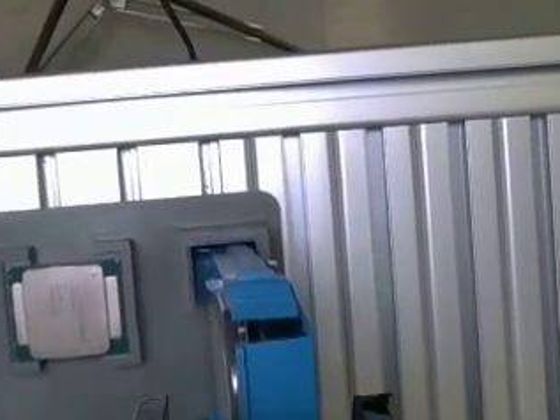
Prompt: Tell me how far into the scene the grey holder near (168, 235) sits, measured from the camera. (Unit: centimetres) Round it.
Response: Estimated at 33 centimetres.

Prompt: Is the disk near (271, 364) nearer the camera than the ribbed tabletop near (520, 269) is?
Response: Yes

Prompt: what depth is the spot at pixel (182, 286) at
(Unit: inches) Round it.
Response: Close to 13 inches.

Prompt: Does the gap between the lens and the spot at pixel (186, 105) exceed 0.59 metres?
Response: No

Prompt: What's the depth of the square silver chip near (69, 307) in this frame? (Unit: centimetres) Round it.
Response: Approximately 31 centimetres.

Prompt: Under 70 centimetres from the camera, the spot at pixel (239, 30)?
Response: No

